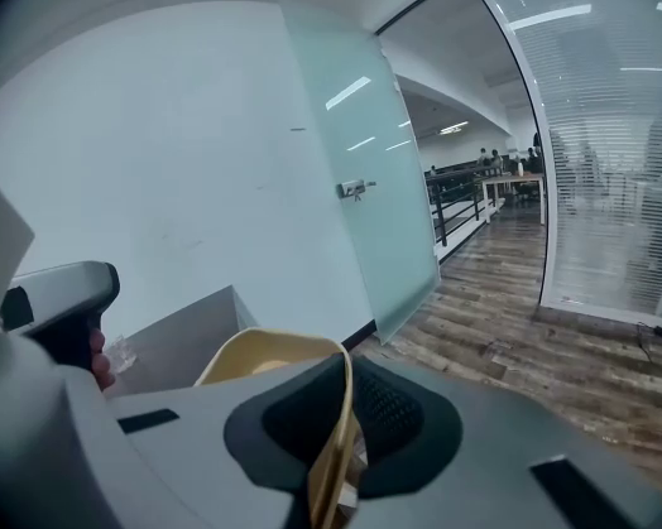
Give me the range from the camera to the spot at pixel (391,210). A rough figure will do. Write numbers in words.
One hundred thirty-one centimetres
how far away is the spot at pixel (350,261) from the camera in this shot
A rough figure will do. Write numbers in words.
One hundred thirty-four centimetres
Q: distance between the spot at pixel (254,115) and the spot at pixel (428,249)? A rough figure will do. Write numbers in words.
One hundred seventy centimetres
What's the depth of the spot at pixel (428,249) in this frame? A rough figure will do. Write numbers in words.
One hundred sixty-six centimetres
For this image, determine the depth of the spot at pixel (212,164). A rough figure will do. Write numbers in words.
Eighty-two centimetres
